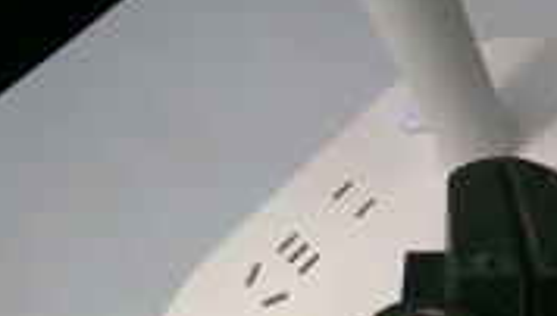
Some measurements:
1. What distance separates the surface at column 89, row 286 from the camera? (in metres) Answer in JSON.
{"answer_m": 0.303}
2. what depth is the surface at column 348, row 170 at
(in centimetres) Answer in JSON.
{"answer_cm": 22.7}
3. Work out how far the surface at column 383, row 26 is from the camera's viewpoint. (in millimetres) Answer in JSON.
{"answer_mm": 162}
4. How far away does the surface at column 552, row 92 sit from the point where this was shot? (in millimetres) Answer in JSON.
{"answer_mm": 204}
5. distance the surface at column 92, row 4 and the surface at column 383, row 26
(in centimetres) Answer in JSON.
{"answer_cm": 38.7}
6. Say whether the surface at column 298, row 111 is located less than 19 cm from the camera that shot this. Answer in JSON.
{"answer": false}
